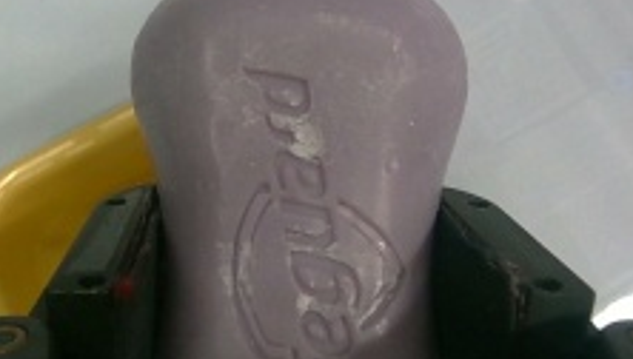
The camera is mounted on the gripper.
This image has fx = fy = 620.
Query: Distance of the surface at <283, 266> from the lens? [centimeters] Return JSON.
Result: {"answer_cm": 7.1}
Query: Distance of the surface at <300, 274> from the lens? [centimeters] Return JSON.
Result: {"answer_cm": 7.1}
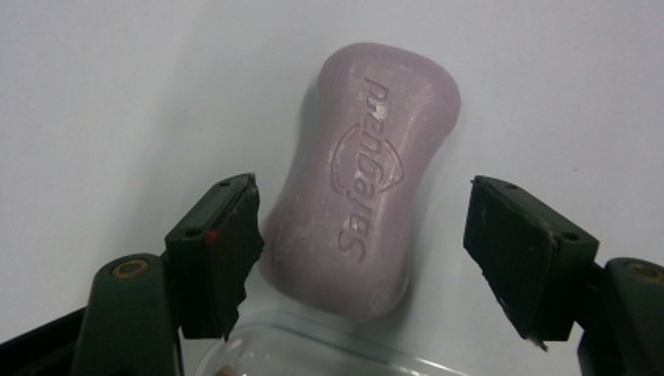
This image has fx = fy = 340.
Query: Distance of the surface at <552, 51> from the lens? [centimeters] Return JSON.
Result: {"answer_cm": 14.2}
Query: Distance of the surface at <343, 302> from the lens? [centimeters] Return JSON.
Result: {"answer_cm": 10.4}
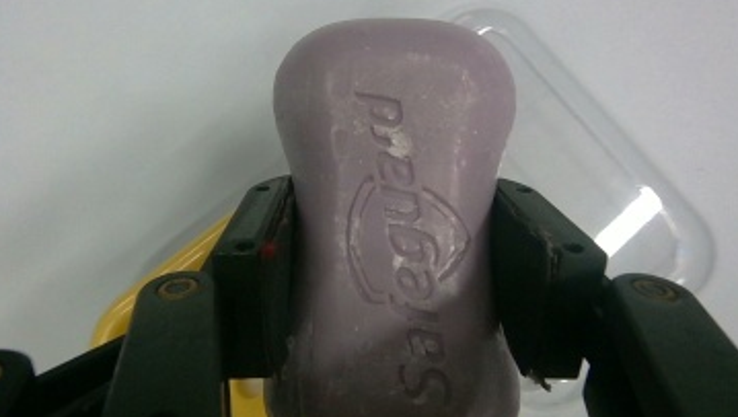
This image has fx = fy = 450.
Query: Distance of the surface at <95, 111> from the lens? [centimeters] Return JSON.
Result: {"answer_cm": 17.3}
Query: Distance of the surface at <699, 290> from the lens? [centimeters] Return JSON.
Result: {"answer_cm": 17.6}
